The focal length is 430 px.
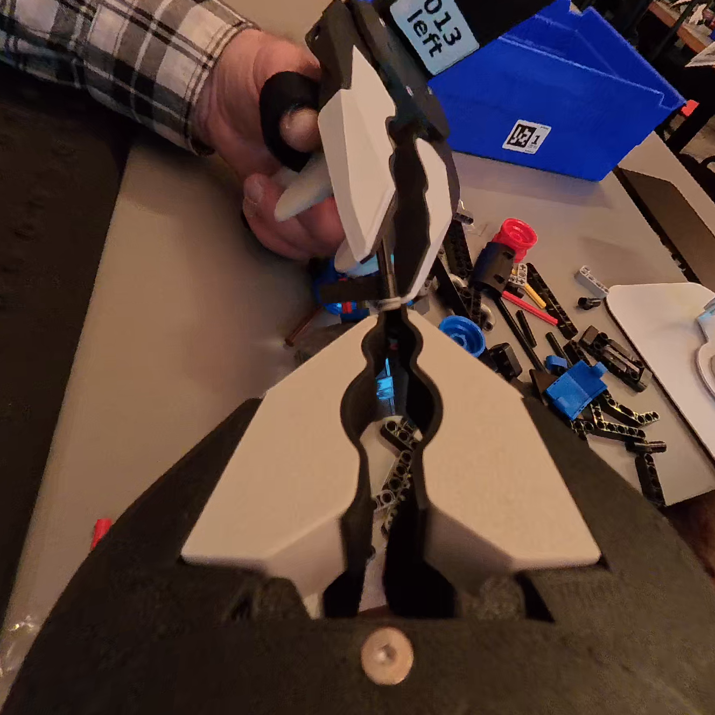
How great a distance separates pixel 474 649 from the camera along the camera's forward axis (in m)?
0.05

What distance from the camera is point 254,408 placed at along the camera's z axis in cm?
9.3

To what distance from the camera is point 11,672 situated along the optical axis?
148 mm

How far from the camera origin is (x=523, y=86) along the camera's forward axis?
1.193ft

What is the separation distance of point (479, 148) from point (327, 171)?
0.31m

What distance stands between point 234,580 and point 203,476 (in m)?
0.02

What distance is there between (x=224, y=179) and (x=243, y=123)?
72 millimetres

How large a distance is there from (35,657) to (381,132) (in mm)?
165

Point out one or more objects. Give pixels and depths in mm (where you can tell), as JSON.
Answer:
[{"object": "blue bin", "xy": [546, 91], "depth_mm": 369}, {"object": "pale band", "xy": [392, 302]}]

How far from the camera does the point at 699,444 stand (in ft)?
0.95

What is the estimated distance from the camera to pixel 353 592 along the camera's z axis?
7.21 inches

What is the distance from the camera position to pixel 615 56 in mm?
468

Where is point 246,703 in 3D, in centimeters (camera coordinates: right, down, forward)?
(-1.1, 3.6, 4.7)

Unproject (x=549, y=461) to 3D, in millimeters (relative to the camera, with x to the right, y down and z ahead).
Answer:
(36, 19, 77)

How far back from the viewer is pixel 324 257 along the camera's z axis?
27.9 cm
